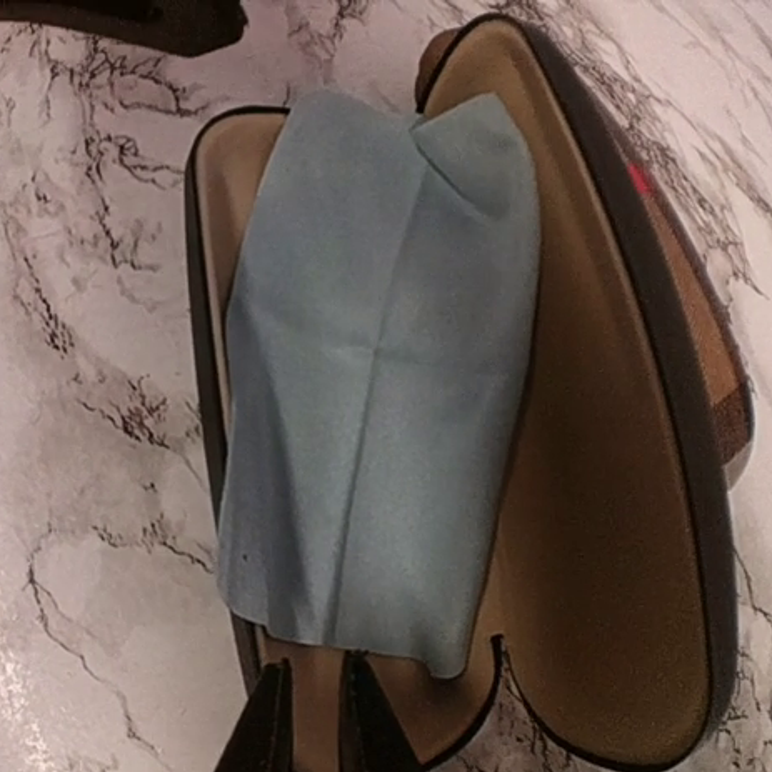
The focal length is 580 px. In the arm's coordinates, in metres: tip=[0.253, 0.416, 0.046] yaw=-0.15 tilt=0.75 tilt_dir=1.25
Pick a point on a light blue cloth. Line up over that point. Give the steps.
Light blue cloth: pixel (380, 315)
Spot straight below the gripper: (299, 664)
Offset right in the picture: about 0.019 m
Offset up in the picture: about 0.078 m
Picture right, in the arm's axes = (cos(yaw), sin(yaw)) = (cos(-0.15), sin(-0.15)) = (0.989, -0.149)
Picture up, in the arm's axes = (-sin(yaw), cos(yaw)) = (0.149, 0.989)
Move = offset right * picture right + offset up * picture up = 0.019 * (0.989, -0.149) + 0.078 * (0.149, 0.989) = (0.030, 0.074) m
New position = tip + move = (0.253, 0.416) + (0.030, 0.074) = (0.283, 0.490) m
Distance to move = sqrt(0.030^2 + 0.074^2) = 0.080 m
Lined up to begin with (within 0.02 m)? 0.080 >= 0.02, so no
